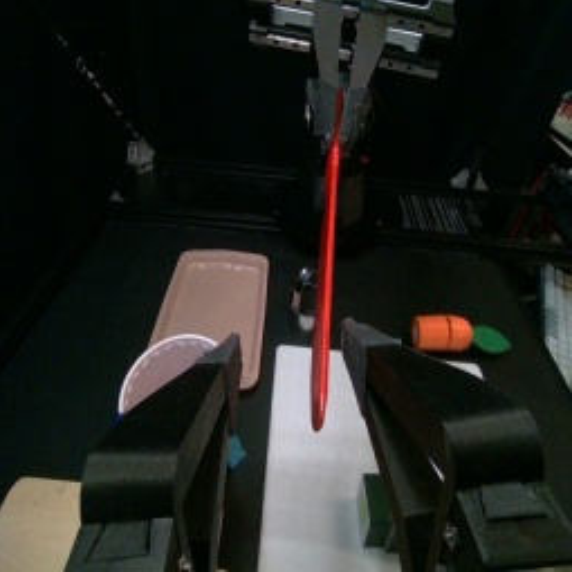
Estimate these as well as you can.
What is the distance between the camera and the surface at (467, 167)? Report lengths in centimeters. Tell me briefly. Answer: The camera is separated from the surface at (467, 167) by 82.7 cm.
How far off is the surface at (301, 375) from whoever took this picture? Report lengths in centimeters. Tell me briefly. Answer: The surface at (301, 375) is at a depth of 47.1 cm.
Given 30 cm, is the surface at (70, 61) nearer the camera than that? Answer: No.
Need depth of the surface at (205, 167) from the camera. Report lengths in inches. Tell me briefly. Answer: The camera is separated from the surface at (205, 167) by 32.7 in.
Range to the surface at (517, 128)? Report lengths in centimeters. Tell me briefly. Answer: From the lens, the surface at (517, 128) is about 78.0 cm away.
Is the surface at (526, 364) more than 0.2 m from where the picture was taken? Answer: Yes.
